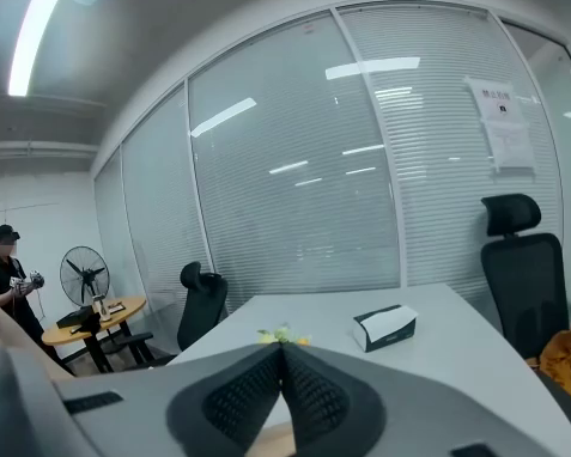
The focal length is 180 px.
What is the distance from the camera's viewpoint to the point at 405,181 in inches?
28.10

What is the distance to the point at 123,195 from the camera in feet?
4.903

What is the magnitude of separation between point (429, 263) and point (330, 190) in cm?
57.2

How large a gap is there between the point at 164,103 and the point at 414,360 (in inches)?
83.02

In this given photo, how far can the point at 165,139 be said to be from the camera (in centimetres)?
120.8

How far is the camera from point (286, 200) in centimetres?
91.1

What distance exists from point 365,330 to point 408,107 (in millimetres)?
950

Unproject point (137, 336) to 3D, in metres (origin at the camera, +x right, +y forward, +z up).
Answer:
(-0.933, 0.806, -0.644)

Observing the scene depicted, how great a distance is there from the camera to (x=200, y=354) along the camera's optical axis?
48.0 cm

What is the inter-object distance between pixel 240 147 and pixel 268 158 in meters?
0.199

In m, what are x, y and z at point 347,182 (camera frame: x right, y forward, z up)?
(0.284, 0.804, 0.215)

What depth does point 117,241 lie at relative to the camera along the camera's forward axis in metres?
1.630

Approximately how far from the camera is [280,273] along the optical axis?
37.38 inches

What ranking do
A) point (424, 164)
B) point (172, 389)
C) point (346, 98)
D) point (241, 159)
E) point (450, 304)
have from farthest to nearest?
point (241, 159), point (346, 98), point (424, 164), point (450, 304), point (172, 389)

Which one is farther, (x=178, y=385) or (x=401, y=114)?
(x=401, y=114)

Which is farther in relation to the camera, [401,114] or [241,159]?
[241,159]

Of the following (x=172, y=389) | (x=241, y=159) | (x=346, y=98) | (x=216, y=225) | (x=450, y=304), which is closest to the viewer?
(x=172, y=389)

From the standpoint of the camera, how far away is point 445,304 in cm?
49.6

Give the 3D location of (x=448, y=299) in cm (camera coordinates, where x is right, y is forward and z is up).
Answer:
(63.2, 52.0, -25.4)

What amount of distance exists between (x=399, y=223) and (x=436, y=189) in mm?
234

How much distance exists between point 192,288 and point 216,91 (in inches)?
51.02

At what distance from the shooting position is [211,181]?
1067mm

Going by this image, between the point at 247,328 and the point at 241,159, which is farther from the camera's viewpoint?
the point at 241,159
